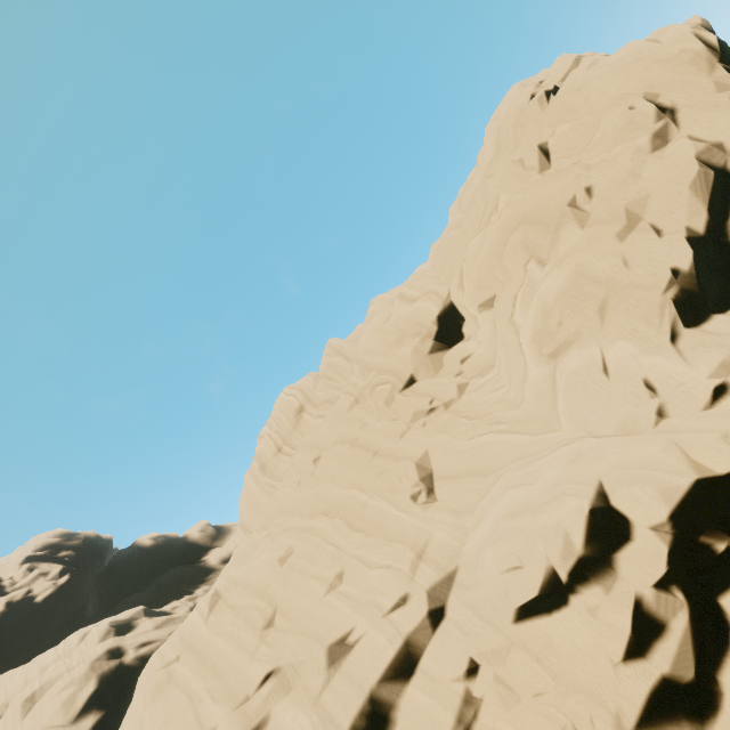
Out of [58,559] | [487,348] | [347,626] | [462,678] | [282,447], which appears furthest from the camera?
[58,559]

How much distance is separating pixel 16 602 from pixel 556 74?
88347 millimetres

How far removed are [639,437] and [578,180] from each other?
8.47m

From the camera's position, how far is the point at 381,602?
1066cm

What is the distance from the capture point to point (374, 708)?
938cm

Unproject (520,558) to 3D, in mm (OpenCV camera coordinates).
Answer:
(3779, 4693, 8859)

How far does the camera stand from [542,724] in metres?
7.81

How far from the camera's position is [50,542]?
2729 inches

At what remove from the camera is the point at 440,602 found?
10.4 metres

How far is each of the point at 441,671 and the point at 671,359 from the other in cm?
979

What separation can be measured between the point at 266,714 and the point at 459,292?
663 inches

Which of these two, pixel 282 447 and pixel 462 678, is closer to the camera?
pixel 462 678

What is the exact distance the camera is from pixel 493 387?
49.1 feet

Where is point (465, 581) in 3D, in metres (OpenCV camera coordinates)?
(2.92, 6.25, 10.56)

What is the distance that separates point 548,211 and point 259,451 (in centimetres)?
2206

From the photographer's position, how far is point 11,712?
1519 inches

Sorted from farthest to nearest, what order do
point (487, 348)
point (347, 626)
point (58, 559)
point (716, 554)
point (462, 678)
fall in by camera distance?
point (58, 559) > point (487, 348) > point (347, 626) > point (462, 678) > point (716, 554)

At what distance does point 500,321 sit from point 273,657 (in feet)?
44.2

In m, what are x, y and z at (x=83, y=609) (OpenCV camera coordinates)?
(-47.06, 40.95, 61.09)

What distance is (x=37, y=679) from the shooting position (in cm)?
4234

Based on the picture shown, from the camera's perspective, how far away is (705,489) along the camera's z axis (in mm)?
7590

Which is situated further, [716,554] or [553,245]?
[553,245]

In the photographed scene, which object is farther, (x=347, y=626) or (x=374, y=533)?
(x=374, y=533)
